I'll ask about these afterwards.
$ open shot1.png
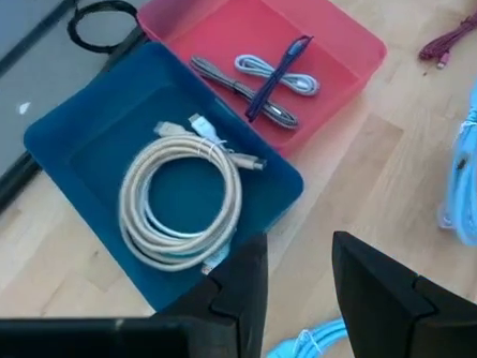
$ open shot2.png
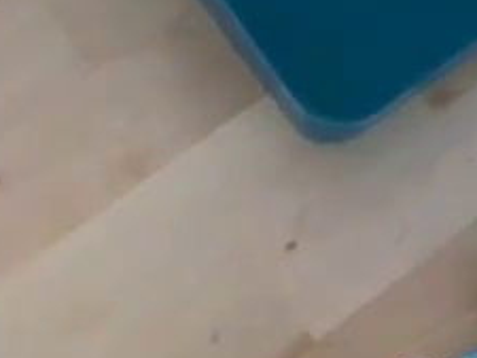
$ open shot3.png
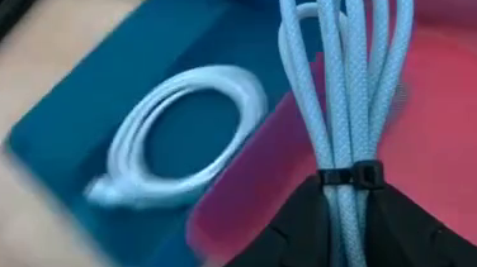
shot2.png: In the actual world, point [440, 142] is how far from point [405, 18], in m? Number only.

0.055

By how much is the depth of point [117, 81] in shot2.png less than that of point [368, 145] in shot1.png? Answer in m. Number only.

0.123

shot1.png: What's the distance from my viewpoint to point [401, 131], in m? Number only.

0.422

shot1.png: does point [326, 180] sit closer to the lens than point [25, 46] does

Yep

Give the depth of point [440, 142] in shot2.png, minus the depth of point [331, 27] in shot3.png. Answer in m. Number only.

0.190

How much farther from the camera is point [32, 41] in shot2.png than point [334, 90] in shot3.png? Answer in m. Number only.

0.207

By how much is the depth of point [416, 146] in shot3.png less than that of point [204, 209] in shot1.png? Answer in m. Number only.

0.120

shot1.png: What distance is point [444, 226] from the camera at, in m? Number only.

0.361

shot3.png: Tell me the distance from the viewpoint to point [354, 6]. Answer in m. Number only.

0.096

